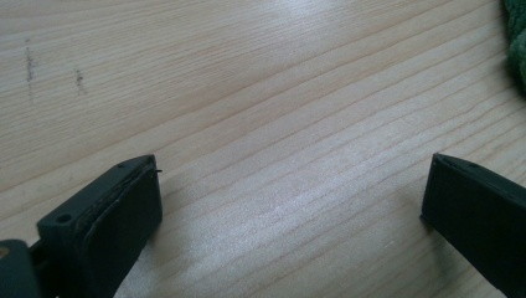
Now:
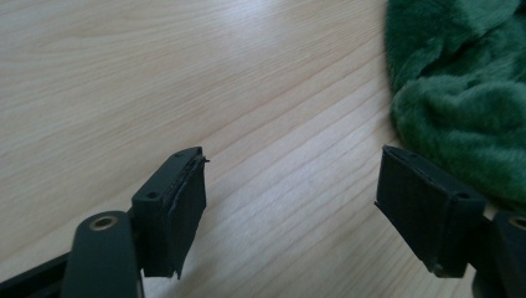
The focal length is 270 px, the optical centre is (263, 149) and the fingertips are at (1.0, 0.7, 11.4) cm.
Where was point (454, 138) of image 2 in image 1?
out of view
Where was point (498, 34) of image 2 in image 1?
out of view
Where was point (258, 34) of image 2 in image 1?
out of view
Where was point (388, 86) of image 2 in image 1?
[503, 33]
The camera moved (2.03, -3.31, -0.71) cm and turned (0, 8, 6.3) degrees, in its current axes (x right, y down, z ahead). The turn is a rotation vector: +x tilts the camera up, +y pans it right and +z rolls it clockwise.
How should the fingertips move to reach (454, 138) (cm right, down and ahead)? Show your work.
In image 1: out of view, so can't triangulate
Depth by eye ≈ 12.2 cm
Right of the camera = (x - centre x) · depth / focal length = (454 - 263) · 12.2 / 270 = 8.6 cm
Down from the camera = (y - centre y) · depth / focal length = (138 - 149) · 12.2 / 270 = -0.5 cm
From the fingertips = (right, down, depth) - fingertips = (8.6, -0.5, 12.2) - (1.0, 0.7, 11.4) = (7.6, -1.2, 0.8) cm
Would closing now pinch that exact spot? no
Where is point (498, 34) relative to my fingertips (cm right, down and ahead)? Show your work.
In image 1: out of view, so can't triangulate
Depth by eye ≈ 15.7 cm
Right of the camera ≈ 13.8 cm
Down from the camera ≈ -6.8 cm
From the fingertips = (right, down, depth) - fingertips = (13.8, -6.8, 15.7) - (1.0, 0.7, 11.4) = (12.8, -7.5, 4.3) cm
Would closing now pinch that exact spot? no
